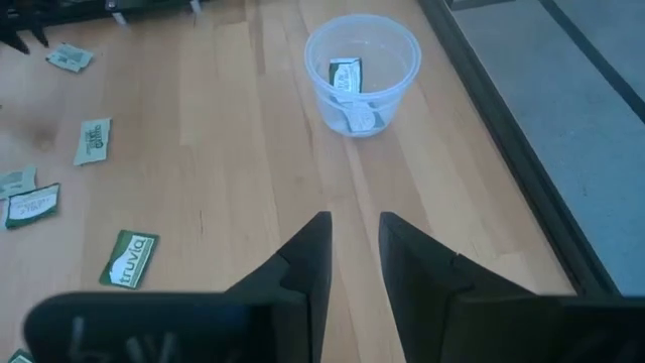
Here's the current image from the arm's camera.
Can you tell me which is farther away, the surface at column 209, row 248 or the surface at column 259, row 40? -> the surface at column 259, row 40
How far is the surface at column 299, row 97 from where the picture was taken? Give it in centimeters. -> about 38.6 centimeters
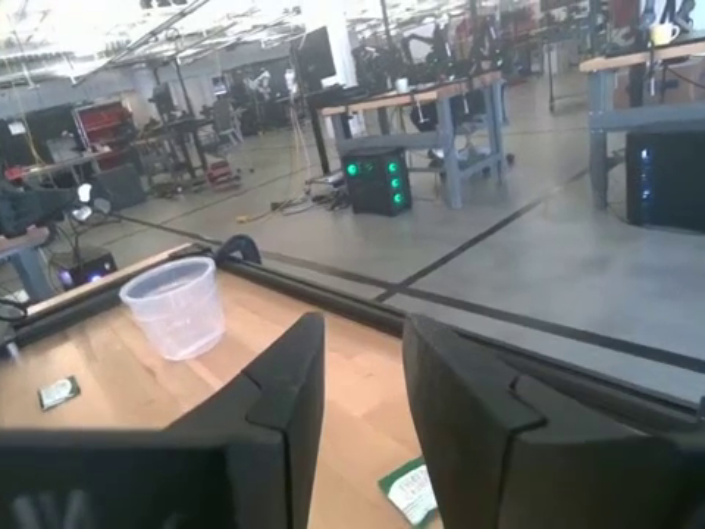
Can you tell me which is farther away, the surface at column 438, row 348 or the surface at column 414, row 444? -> the surface at column 414, row 444
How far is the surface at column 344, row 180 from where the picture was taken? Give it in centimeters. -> about 423.2 centimeters
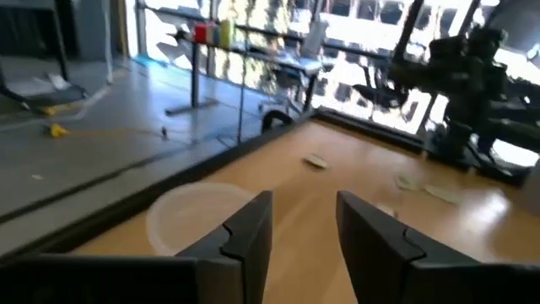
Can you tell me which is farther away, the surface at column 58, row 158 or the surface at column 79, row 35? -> the surface at column 79, row 35
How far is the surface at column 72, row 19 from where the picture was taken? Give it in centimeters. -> about 355.3 centimeters
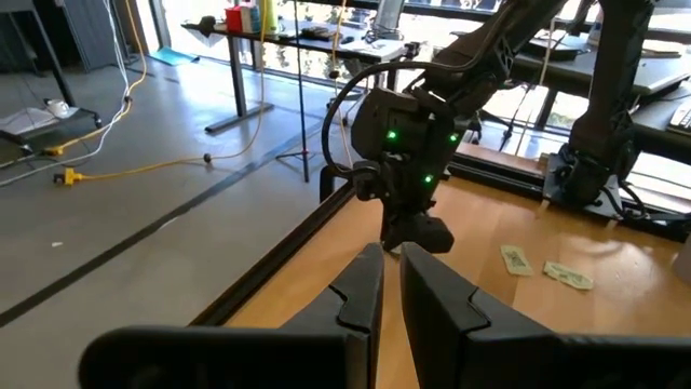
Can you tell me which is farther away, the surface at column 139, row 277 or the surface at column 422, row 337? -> the surface at column 139, row 277
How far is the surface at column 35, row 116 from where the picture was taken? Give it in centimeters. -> about 254.3 centimeters
